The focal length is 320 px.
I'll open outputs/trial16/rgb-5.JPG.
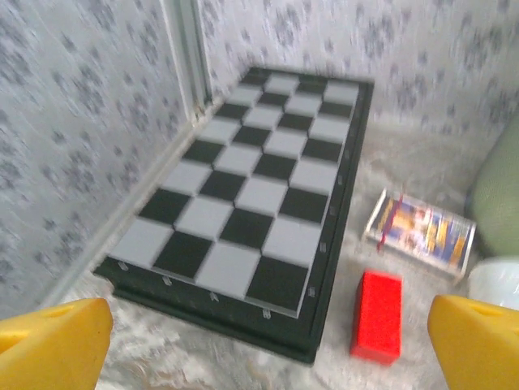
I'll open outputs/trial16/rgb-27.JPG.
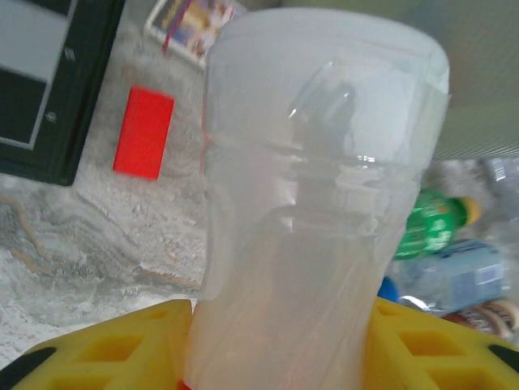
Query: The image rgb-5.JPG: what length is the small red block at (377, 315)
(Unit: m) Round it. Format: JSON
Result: {"answer_m": 0.07}
